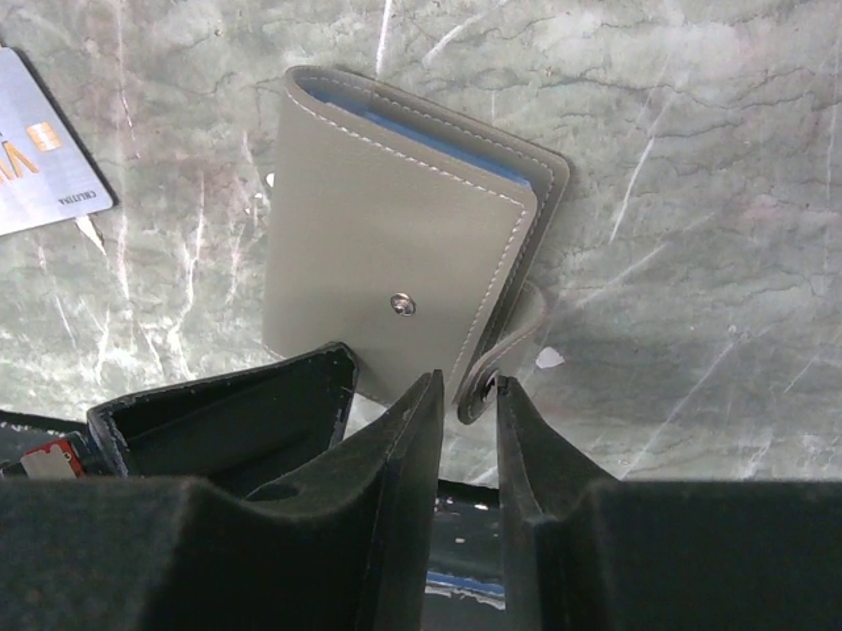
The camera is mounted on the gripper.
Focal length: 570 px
Measured point to point, the closed grey-taupe stitched card holder at (382, 237) and the green marbled table at (776, 197) are 11 cm apart.
The closed grey-taupe stitched card holder at (382, 237) measures 8 cm across.
